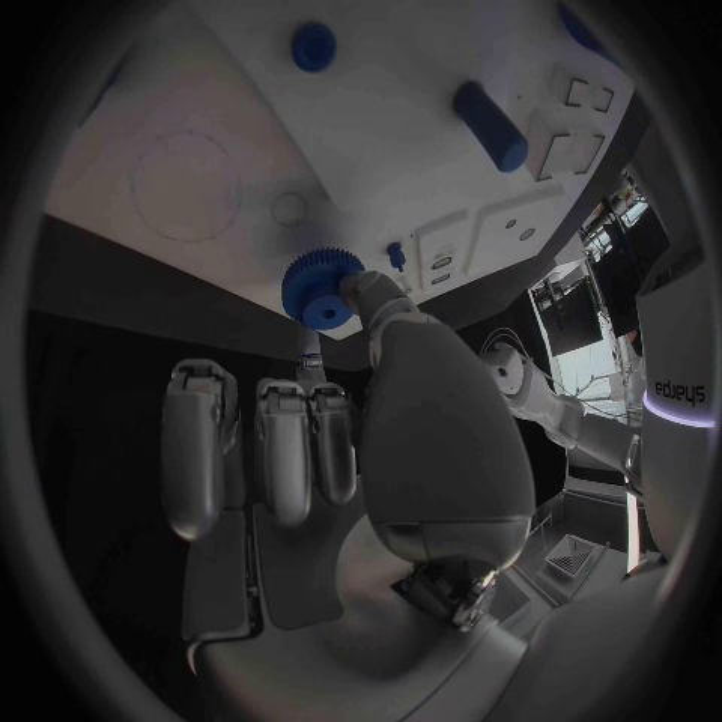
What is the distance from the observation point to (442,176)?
11.2cm

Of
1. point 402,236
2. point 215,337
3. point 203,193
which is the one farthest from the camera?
point 215,337

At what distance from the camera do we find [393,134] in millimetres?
73

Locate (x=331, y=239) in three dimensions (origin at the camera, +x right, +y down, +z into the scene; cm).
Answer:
(-1.9, -7.4, 14.6)

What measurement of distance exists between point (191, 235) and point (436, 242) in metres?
0.197

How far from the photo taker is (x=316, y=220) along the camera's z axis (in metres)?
0.125

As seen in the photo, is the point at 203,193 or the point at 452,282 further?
the point at 452,282

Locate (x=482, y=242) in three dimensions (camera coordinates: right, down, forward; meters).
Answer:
(0.138, -0.103, 0.183)

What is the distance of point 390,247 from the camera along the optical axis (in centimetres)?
17.2

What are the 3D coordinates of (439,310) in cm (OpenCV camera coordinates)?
(17.3, -8.1, 39.1)

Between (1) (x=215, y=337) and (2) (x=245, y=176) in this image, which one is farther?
(1) (x=215, y=337)

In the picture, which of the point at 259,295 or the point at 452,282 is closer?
the point at 259,295

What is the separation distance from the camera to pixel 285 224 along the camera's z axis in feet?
0.390

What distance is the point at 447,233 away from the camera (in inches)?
6.36

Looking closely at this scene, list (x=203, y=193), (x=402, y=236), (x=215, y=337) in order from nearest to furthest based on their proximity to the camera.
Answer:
(x=203, y=193) → (x=402, y=236) → (x=215, y=337)

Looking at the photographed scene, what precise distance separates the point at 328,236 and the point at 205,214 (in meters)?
0.087

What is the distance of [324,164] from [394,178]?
4.2cm

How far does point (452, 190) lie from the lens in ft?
0.409

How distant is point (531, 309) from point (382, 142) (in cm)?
159.1

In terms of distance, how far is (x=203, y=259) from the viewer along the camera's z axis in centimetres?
11.2

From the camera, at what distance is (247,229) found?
109 mm

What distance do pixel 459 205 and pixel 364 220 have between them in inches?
3.33

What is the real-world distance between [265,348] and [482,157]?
31.7 centimetres
